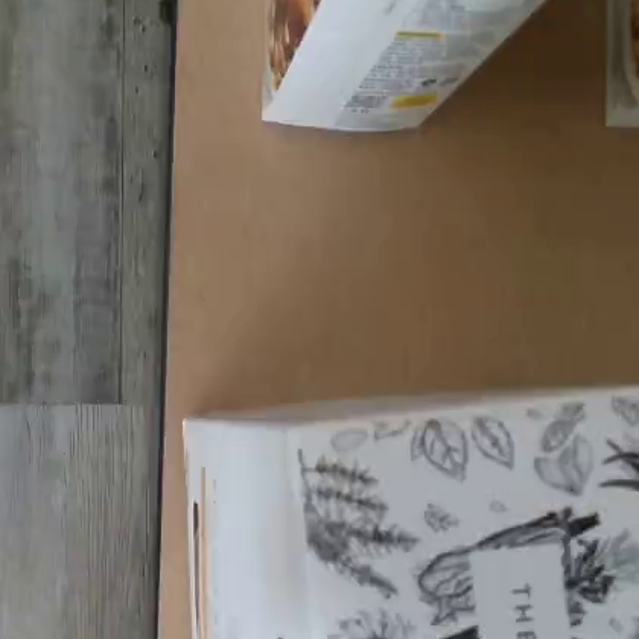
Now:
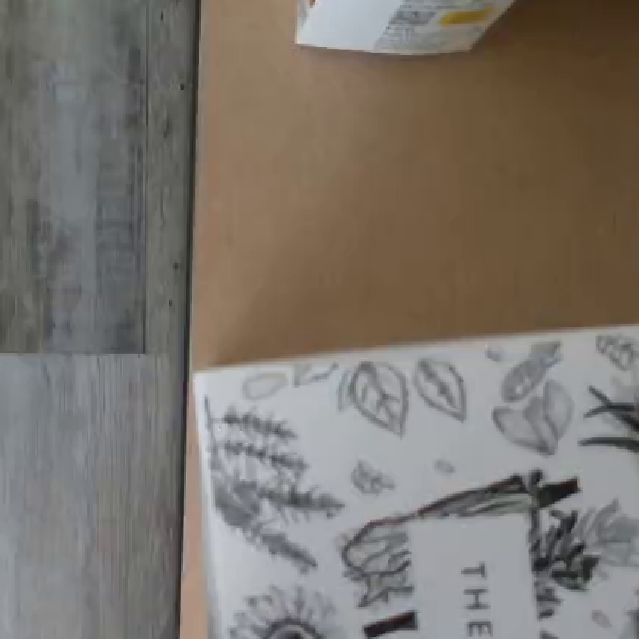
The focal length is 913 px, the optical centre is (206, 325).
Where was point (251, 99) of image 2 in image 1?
[222, 170]
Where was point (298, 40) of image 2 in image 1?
[264, 117]
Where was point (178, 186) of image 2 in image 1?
[152, 245]
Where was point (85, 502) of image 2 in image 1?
[64, 547]
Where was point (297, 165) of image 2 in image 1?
[264, 229]
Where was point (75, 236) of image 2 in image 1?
[54, 292]
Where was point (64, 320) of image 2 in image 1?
[44, 372]
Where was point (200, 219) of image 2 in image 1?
[175, 279]
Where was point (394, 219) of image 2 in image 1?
[353, 280]
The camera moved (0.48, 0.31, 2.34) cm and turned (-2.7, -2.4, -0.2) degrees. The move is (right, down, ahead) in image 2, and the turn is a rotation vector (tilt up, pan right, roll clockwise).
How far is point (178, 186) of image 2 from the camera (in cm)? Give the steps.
In image 1: (152, 245)
Lens distortion: small
Without the rotation = (152, 245) rotated by (2.7, 2.4, 0.2) degrees = (190, 201)
Disparity in y = 201 - 186 = 15 px
Pixels from centre = 201 - 325 = -124 px
Depth = (focal length × move down - pixels from centre × move ahead) / disparity = (913 × 0.31 - (-124) × 2.34) / 15 = (283.03 - (-290.16)) / 15 = 573.19 / 15 = 38.2 cm
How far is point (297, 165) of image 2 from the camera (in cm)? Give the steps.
In image 1: (264, 229)
Lens distortion: small
Without the rotation = (264, 229) rotated by (2.7, 2.4, 0.2) degrees = (303, 185)
Disparity in y = 185 - 165 = 20 px
Pixels from centre = 185 - 325 = -140 px
Depth = (focal length × move down - pixels from centre × move ahead) / disparity = (913 × 0.31 - (-140) × 2.34) / 20 = (283.03 - (-327.6)) / 20 = 610.63 / 20 = 30.5 cm
